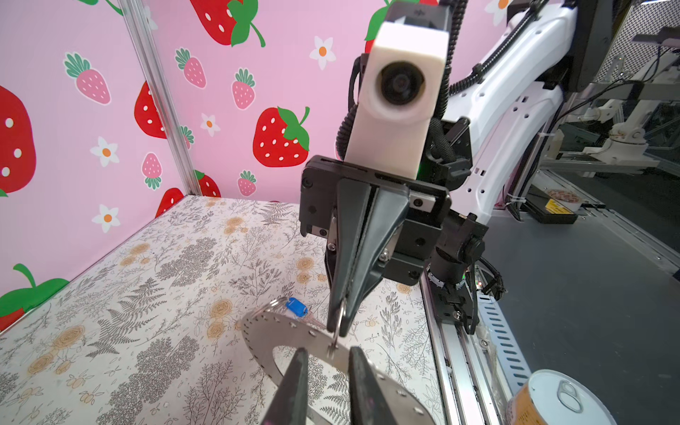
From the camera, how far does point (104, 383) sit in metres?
0.339

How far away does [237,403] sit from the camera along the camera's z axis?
31.8 centimetres

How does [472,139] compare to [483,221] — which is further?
[483,221]

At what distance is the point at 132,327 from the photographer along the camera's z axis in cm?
40.9

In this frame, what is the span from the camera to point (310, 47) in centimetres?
57.5

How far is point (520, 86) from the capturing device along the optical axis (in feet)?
0.935

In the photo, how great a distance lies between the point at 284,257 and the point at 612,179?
1234 mm

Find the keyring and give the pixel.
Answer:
[297, 307]

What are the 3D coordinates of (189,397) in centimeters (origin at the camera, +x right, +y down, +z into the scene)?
(-19.2, 22.1, 32.4)

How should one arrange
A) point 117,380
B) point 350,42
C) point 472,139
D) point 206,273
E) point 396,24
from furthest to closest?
1. point 350,42
2. point 206,273
3. point 117,380
4. point 472,139
5. point 396,24

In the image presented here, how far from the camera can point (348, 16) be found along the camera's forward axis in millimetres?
530

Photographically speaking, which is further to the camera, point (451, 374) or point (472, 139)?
point (451, 374)

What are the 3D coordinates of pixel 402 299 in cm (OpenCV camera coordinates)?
(13.7, 13.4, 45.0)

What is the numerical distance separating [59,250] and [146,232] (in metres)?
0.160

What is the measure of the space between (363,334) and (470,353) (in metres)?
0.165

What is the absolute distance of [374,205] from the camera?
5.49 inches

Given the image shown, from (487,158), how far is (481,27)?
0.352m

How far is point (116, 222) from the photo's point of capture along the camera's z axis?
1.984 ft
